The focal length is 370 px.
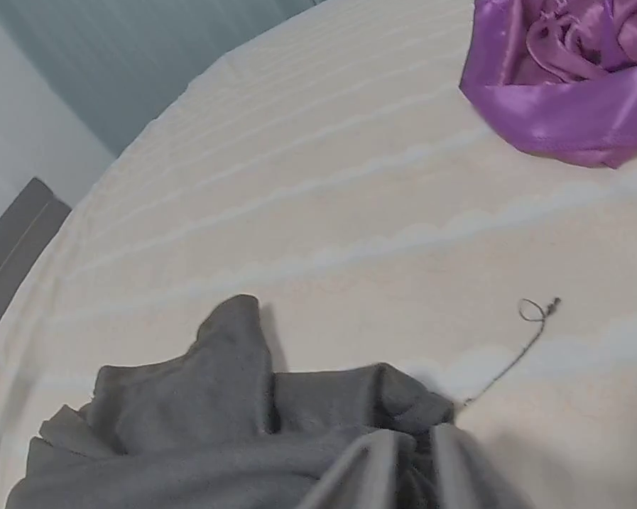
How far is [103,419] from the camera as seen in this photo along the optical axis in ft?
0.66

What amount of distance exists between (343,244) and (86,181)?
2.39m

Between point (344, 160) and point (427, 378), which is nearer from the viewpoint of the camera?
point (427, 378)

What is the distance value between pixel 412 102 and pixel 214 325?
0.23 m

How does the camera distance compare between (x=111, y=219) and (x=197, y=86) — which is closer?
(x=111, y=219)

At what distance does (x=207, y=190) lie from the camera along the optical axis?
0.39m

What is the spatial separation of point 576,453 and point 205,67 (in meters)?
1.94

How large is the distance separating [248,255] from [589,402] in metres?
0.22

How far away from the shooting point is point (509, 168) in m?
0.18

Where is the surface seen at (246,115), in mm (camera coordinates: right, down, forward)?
(-105, -192, 504)

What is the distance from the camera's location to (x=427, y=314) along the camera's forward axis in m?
0.15

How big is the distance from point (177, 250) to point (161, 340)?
0.10 meters

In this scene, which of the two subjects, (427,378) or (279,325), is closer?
(427,378)

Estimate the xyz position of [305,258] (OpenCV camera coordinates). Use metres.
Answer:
(-0.008, 0.003, 0.226)

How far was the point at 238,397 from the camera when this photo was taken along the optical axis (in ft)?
0.55

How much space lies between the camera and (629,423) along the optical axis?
83 mm

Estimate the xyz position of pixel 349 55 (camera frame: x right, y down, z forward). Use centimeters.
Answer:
(3.2, -26.6, 45.8)

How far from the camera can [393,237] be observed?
19.6 centimetres

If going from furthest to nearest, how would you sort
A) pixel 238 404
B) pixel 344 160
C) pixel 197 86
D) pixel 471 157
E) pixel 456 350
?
pixel 197 86
pixel 344 160
pixel 471 157
pixel 238 404
pixel 456 350

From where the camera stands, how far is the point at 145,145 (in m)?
0.82

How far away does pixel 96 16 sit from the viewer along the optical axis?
4.991ft

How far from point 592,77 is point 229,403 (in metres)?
0.24

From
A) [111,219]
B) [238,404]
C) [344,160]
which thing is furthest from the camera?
[111,219]
